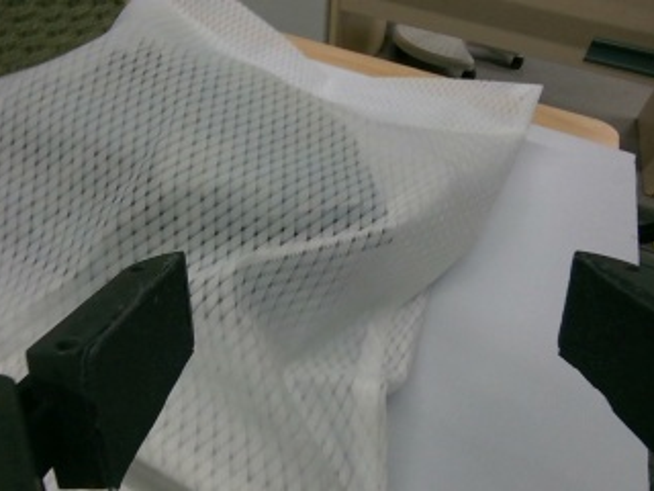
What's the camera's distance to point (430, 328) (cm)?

24.1

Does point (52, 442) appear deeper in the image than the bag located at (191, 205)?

Nope.

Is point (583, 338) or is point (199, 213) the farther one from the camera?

point (199, 213)

